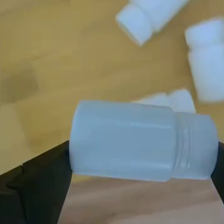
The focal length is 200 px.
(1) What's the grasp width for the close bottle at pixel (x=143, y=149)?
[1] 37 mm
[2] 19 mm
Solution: [1] 37 mm
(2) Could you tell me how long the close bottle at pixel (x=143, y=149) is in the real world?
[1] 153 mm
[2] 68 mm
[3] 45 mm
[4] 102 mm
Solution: [2] 68 mm
